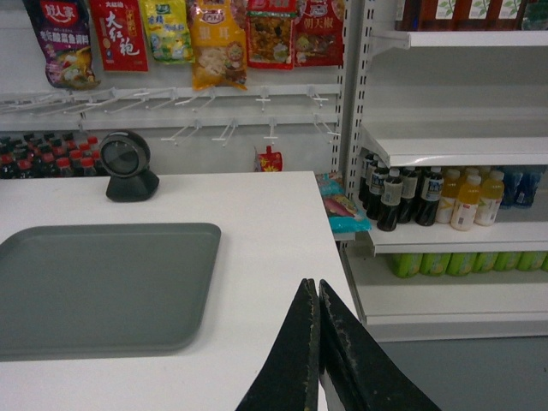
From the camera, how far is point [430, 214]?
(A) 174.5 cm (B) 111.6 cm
(B)
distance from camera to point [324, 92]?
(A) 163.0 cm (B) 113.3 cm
(B)
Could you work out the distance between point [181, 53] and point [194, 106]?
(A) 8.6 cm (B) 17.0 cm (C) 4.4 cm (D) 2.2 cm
(B)
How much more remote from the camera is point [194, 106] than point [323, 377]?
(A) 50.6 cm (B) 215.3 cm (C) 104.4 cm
(C)
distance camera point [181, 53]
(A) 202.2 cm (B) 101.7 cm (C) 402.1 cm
(B)
